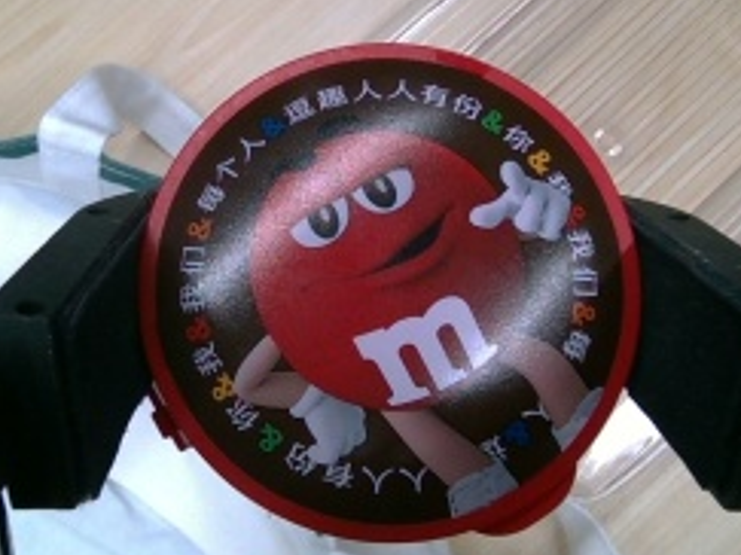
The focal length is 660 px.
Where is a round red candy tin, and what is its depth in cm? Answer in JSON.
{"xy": [391, 282], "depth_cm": 8.5}
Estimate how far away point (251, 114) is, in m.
0.09
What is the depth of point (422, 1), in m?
0.32
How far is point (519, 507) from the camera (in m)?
0.08
